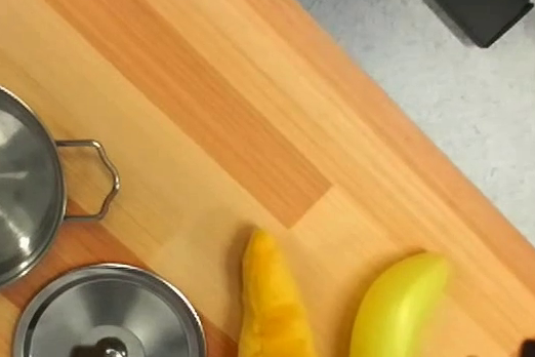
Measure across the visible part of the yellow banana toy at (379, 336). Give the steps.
Real size ≈ 3.3 cm
Endpoints: (353, 330), (420, 347)
Size in the image = √((420 - 353)² + (347 - 330)²) = 69 px
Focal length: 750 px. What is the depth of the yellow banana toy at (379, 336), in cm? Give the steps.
Distance = focal length × real size / size in the image = 750 × 3.3 / 69 = 35.9 cm
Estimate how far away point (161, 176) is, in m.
0.359
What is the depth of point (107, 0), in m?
0.335
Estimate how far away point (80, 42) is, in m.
0.340
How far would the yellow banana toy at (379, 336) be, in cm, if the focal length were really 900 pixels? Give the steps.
Distance = focal length × real size / size in the image = 900 × 3.3 / 69 = 43.0 cm
